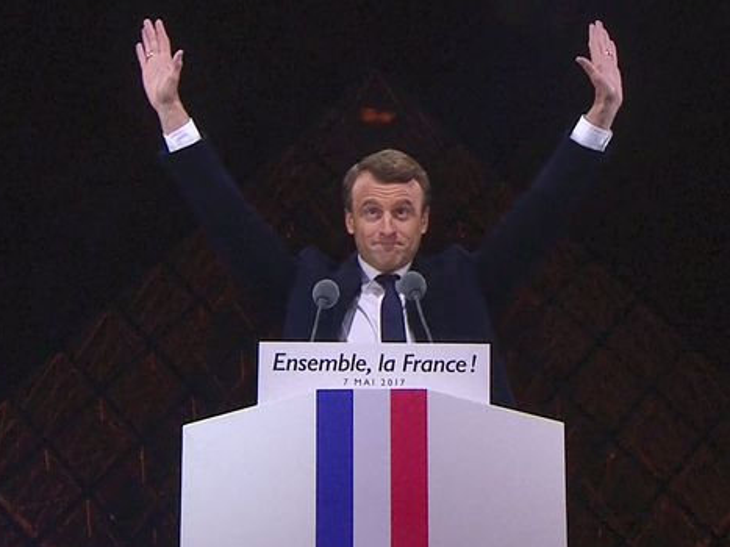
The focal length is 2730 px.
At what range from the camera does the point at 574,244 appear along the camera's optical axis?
806cm

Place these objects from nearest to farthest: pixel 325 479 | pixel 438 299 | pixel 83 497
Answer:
pixel 325 479
pixel 438 299
pixel 83 497

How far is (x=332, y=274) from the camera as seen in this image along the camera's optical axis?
5.75m

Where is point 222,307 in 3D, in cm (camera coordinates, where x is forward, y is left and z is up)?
(791, 41, -10)

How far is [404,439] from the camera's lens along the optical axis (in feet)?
13.1

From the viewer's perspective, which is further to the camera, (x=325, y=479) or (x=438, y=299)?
(x=438, y=299)

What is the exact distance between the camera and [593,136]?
5768mm

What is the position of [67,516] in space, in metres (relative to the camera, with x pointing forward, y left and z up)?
(7.51, 0.82, -0.67)

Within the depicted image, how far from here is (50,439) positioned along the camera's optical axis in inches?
300

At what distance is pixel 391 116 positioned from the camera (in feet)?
26.8

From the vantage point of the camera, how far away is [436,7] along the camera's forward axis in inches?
320

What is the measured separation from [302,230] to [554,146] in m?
0.78

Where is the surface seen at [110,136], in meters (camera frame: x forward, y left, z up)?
(7.90, 0.74, 0.40)

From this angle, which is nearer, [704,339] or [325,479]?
[325,479]

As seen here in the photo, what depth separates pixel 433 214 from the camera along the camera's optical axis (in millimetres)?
8093

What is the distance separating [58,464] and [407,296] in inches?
104

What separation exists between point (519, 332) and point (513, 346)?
5cm

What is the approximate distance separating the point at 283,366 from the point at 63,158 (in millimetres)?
3536

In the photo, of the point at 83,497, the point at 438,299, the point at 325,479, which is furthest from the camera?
the point at 83,497

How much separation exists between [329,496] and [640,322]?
13.2 feet

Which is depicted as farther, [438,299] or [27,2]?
[27,2]

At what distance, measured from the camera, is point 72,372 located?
7.73m

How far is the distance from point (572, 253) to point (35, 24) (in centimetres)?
171
